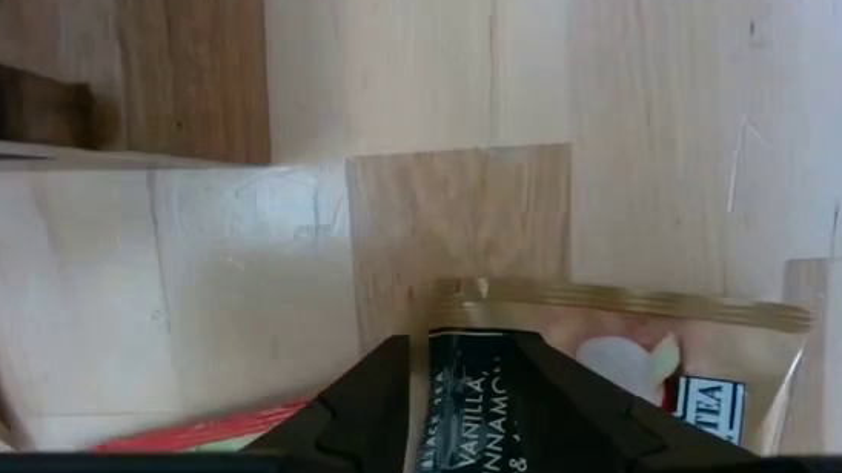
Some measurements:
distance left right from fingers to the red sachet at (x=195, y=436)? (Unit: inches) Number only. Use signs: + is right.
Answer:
-2.2
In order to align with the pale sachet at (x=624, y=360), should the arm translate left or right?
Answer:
right
